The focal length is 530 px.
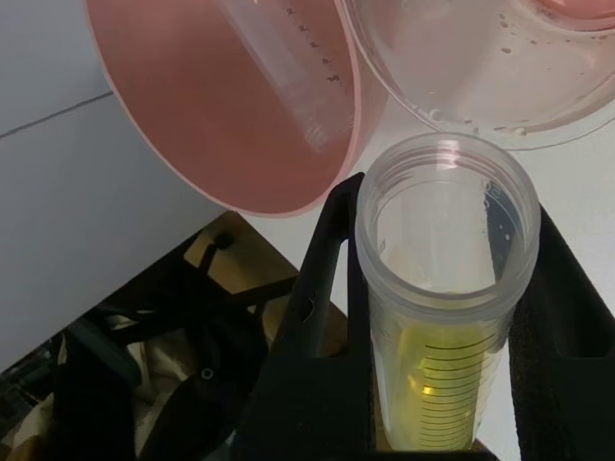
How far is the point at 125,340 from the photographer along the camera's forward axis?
1029 millimetres

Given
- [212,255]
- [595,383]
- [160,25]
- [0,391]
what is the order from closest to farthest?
[595,383]
[160,25]
[212,255]
[0,391]

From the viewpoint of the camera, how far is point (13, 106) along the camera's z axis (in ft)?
1.238

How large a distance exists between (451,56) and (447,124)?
3.5 cm

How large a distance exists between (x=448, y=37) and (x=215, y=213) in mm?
718

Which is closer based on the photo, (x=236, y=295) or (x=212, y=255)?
(x=236, y=295)

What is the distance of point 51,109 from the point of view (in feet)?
1.337

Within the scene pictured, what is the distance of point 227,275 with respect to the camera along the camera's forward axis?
210.0 centimetres

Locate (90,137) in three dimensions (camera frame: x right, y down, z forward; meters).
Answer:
(-0.179, -0.078, 0.471)

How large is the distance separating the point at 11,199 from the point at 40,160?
0.040 metres

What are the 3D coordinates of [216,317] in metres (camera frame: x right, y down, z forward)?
(-0.188, 0.184, 1.177)

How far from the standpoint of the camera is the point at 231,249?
6.497 ft

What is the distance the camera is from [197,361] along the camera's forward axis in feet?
3.687

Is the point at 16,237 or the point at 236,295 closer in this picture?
the point at 16,237

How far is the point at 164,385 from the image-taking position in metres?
1.103

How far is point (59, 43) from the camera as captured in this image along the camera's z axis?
0.364 m

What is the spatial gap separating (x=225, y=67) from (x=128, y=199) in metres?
0.360

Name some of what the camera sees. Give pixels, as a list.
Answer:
- empty clear tube [268,53]
